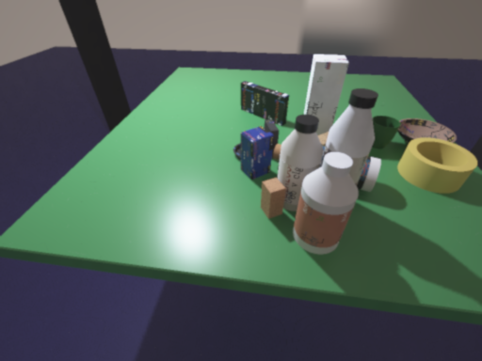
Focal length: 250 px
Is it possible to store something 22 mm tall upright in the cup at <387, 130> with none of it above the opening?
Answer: yep
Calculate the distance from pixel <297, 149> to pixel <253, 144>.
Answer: 94 mm
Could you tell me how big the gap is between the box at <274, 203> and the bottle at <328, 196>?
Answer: 26 mm
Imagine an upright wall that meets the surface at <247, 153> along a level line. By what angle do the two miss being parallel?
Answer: 0°
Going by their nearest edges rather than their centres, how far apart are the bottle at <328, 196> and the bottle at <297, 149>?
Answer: 16 mm
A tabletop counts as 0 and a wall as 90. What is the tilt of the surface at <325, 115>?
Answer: 90°
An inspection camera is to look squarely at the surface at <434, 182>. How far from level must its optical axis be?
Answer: 0°
